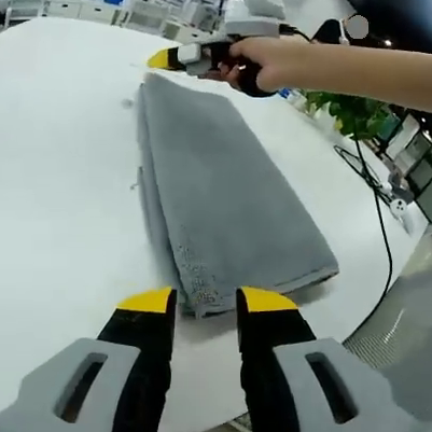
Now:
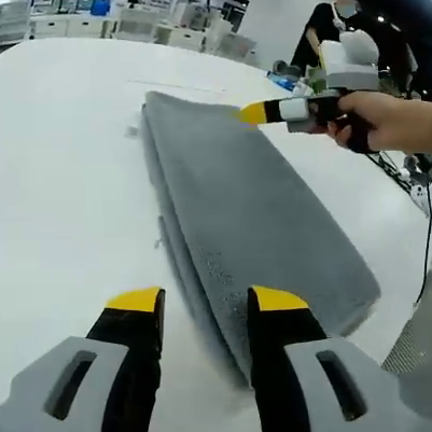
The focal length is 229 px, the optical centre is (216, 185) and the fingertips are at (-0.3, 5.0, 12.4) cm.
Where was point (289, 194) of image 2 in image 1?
[266, 184]
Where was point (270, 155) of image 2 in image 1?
[253, 147]
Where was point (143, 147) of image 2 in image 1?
[137, 120]
